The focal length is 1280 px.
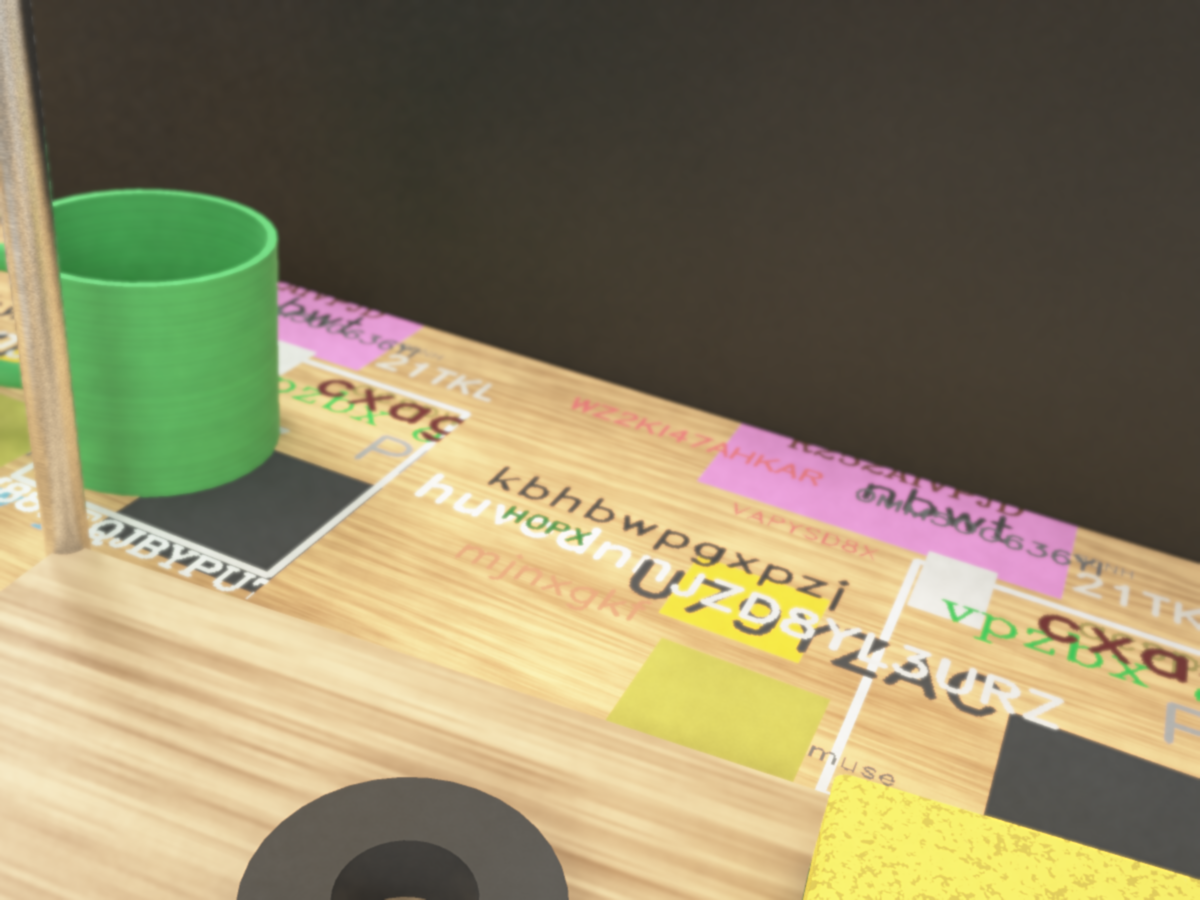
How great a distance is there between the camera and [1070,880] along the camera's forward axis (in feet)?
0.93

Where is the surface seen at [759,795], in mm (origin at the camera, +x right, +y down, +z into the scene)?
(43, 92, 342)

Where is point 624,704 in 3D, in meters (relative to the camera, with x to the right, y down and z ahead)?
(0.007, 0.076, 0.382)

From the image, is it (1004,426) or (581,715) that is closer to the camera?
(581,715)

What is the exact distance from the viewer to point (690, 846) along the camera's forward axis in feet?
1.06

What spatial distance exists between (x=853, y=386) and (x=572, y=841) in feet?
0.83

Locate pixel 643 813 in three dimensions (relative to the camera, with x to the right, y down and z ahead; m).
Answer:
(0.011, 0.094, 0.332)

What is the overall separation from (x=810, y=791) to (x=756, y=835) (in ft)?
0.08

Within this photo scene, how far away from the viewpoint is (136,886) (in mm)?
295

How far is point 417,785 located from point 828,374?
0.27 m

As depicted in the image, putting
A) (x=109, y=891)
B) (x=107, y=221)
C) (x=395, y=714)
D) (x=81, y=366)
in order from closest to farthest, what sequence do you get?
(x=109, y=891), (x=395, y=714), (x=81, y=366), (x=107, y=221)

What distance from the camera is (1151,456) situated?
1.562 ft

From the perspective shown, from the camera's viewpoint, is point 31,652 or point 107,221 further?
point 107,221

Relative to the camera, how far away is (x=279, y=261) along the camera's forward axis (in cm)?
60.9

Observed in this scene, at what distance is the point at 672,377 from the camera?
54.7 cm

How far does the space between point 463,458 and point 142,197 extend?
0.15m

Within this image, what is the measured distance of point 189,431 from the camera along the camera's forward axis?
1.446ft

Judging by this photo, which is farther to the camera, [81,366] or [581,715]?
[81,366]

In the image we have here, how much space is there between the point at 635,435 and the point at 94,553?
0.22m

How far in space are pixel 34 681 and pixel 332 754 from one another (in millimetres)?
86

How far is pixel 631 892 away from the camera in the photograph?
30.9 centimetres

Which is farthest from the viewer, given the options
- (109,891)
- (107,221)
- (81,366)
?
(107,221)

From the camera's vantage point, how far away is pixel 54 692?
1.135 ft
